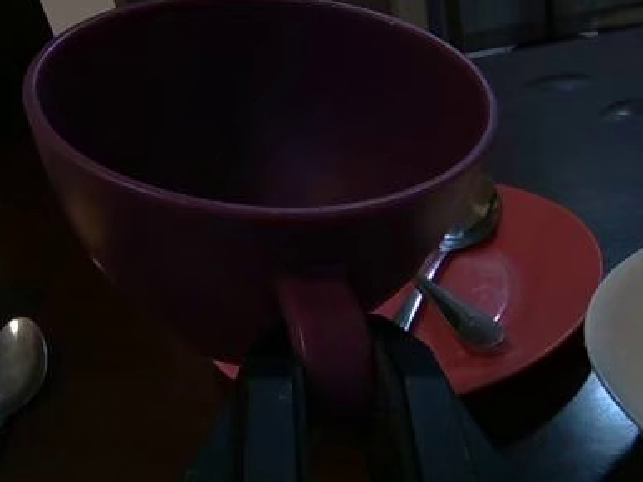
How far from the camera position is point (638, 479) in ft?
0.792

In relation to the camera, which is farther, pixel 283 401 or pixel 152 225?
pixel 152 225

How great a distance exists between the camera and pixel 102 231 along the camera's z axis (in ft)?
0.363

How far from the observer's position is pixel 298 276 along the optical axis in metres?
0.107

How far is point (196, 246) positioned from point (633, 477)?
20.4 cm

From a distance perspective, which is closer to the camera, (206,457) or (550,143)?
(206,457)

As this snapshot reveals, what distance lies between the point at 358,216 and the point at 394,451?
38 mm

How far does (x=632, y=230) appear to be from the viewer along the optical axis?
36.7 cm

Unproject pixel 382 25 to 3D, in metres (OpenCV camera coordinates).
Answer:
(0.015, -0.054, 0.171)

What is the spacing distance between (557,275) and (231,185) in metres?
0.195

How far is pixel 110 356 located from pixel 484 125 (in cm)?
28.1

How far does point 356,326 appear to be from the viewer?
99 mm

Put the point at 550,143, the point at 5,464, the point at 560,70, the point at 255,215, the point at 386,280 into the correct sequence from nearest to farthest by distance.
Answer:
the point at 255,215 < the point at 386,280 < the point at 5,464 < the point at 550,143 < the point at 560,70

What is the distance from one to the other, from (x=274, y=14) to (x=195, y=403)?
7.92 inches

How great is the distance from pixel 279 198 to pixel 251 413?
120mm

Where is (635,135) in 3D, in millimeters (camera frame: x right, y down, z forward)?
(206, -70, 469)

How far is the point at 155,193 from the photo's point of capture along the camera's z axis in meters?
0.099

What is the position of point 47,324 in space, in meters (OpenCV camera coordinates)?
(-0.170, 0.052, 0.405)

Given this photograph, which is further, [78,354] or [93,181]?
[78,354]

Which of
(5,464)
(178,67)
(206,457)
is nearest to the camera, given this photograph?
(206,457)

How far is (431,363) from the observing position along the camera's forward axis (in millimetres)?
90

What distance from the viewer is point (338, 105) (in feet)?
0.597

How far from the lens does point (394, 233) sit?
0.112 m
